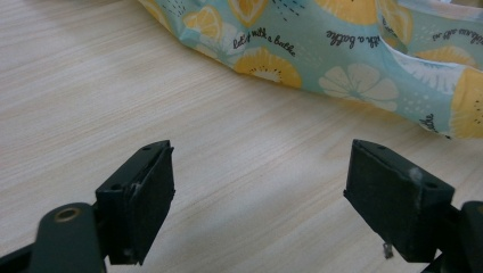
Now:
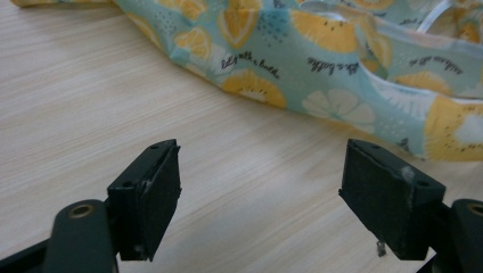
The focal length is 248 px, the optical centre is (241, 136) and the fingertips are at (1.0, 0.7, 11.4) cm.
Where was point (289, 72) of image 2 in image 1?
[306, 47]
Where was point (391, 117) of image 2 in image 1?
[415, 92]
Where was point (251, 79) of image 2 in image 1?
[265, 57]
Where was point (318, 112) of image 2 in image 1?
[336, 90]
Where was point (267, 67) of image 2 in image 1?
[282, 44]
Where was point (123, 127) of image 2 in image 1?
[135, 112]
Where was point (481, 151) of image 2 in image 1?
out of view
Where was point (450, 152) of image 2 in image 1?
[479, 128]
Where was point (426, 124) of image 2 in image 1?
[454, 98]
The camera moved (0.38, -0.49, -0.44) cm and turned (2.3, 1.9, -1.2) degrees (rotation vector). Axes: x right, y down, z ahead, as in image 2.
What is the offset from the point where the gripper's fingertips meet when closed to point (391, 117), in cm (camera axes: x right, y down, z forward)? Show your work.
Match in image 1: (415, 92)
Lens distortion: small
Corrected for the turn = (415, 92) rotated by (-2.3, -1.9, 1.2) degrees = (403, 107)
Parallax in x = 403 − 391 = 12 px
Pixels from centre = 403 − 241 = 162 px
Depth = (focal length × move right − pixels from centre × move ahead) ÷ parallax = (248 × 0.38 − 162 × (-0.44)) ÷ 12 = (94.24 − (-71.28)) ÷ 12 = 165.52 ÷ 12 = 13.8 cm
Right of the camera = (x − centre x) × depth ÷ focal length = (391 − 241) × 13.8 ÷ 248 = 8.3 cm
Down from the camera = (y − centre y) × depth ÷ focal length = (117 − 136) × 13.8 ÷ 248 = -1.1 cm
Offset = (right, down, depth) − fingertips = (8.3, -1.1, 13.8) − (1.0, 0.7, 11.4) = (7.3, -1.8, 2.4) cm
Between the fingers? no
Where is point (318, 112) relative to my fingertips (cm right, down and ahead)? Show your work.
Match in image 1: (336, 90)
Lens distortion: small
Corrected for the turn = (336, 90) rotated by (-2.3, -1.9, 1.2) degrees = (327, 103)
Parallax in x = 327 − 318 = 9 px, too small to triangulate
Depth ≈ 15.1 cm
Right of the camera = (x − centre x) × depth ÷ focal length = (318 − 241) × 15.1 ÷ 248 = 4.7 cm
Down from the camera = (y − centre y) × depth ÷ focal length = (112 − 136) × 15.1 ÷ 248 = -1.5 cm
Offset = (right, down, depth) − fingertips = (4.7, -1.5, 15.1) − (1.0, 0.7, 11.4) = (3.7, -2.2, 3.7) cm
Between the fingers? no
